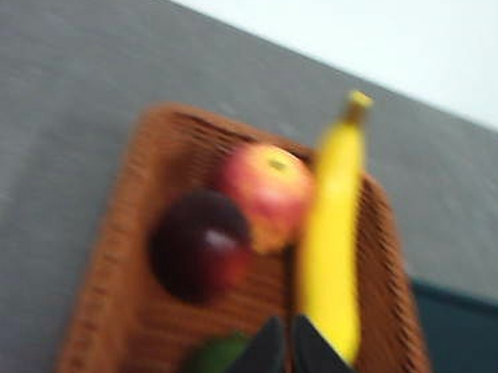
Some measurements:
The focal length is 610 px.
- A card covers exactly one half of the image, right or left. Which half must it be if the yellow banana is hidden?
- Right
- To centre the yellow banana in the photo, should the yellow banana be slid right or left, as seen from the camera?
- Left
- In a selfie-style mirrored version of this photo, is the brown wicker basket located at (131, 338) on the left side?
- No
